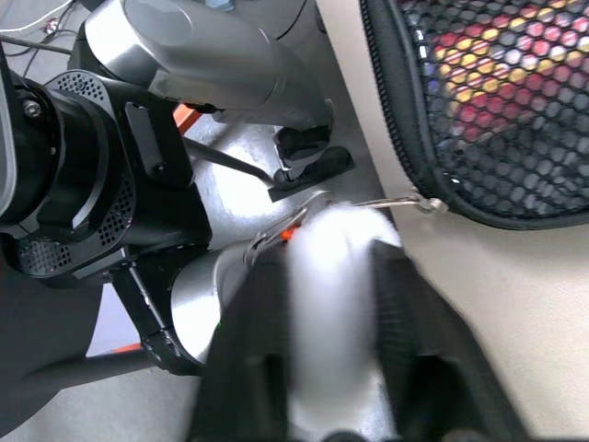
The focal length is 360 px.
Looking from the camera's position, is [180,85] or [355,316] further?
[180,85]

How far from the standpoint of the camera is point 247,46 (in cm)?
33.4

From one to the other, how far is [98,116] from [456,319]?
7.12 inches

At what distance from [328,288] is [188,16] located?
277 mm

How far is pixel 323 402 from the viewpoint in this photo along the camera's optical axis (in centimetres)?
8.2

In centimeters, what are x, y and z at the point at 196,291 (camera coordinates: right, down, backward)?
(-5.8, 4.3, -22.4)

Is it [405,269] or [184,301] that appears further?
[184,301]

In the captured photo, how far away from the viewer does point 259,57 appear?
1.150ft

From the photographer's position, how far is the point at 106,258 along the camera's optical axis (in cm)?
19.2

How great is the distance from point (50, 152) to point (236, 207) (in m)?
0.934

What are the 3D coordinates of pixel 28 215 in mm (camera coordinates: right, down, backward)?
(-112, -3, -152)

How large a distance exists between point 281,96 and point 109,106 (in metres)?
0.256

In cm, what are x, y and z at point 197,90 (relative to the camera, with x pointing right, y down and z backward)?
(-8.1, -11.4, -31.3)

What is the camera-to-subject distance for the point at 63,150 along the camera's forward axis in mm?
153

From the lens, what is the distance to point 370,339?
8.1 cm

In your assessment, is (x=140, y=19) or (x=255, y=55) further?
(x=255, y=55)

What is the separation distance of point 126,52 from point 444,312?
266 millimetres

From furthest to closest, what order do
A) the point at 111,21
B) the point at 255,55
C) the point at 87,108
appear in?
the point at 255,55
the point at 111,21
the point at 87,108

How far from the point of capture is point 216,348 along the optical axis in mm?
68

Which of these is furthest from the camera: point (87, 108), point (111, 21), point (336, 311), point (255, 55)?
point (255, 55)

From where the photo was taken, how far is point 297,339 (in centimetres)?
8.0

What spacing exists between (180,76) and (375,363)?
27.1 centimetres

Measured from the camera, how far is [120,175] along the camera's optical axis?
18.4 cm
